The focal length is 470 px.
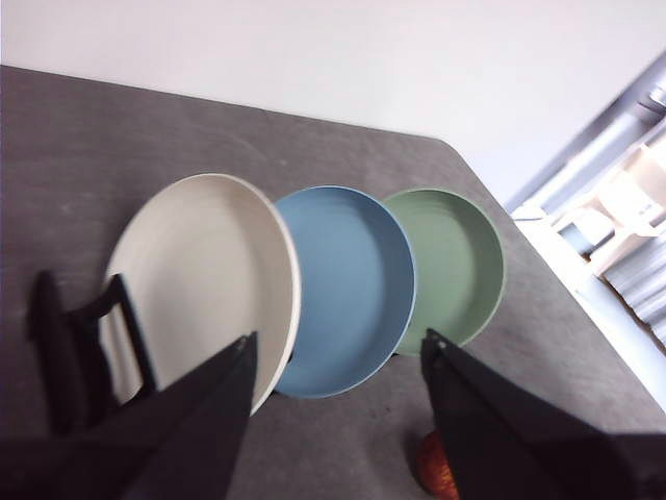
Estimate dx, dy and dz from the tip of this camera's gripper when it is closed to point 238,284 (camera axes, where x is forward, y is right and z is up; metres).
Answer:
(0.233, -0.079, 0.000)

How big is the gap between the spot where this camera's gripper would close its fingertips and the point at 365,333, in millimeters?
296

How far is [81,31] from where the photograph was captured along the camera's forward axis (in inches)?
22.56

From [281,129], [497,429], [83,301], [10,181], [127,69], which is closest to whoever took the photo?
[497,429]

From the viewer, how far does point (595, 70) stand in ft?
3.962

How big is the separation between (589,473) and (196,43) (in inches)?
27.93

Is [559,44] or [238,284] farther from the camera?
[559,44]

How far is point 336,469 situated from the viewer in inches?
17.74

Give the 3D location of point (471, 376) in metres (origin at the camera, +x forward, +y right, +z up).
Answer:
(0.101, 0.028, -0.027)

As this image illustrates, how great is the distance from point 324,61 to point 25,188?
486mm

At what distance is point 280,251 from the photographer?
1.109 ft

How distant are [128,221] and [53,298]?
0.446ft

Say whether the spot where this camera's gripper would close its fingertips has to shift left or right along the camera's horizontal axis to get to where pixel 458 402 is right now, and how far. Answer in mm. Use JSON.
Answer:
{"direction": "right", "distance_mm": 26}

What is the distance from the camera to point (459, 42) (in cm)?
88.4

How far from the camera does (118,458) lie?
6.5cm

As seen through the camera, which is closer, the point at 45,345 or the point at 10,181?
the point at 45,345

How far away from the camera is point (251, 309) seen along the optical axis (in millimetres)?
354

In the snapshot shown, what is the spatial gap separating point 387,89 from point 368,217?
0.534 metres

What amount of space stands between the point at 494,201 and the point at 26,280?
90.2 cm

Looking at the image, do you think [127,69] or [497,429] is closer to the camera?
[497,429]

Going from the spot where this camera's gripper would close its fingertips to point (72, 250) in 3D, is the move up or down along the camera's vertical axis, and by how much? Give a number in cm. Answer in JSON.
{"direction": "up", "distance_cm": 2.7}

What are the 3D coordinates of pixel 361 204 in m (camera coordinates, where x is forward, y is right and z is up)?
(0.448, 0.020, 0.044)

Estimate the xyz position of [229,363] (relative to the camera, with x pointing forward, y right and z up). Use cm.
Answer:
(10.8, -2.6, -2.6)

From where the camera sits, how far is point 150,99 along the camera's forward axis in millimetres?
670

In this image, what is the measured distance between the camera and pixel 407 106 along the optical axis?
973 millimetres

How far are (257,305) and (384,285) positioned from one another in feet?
0.427

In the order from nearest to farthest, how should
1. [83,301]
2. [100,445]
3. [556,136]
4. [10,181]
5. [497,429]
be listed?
[100,445] → [497,429] → [83,301] → [10,181] → [556,136]
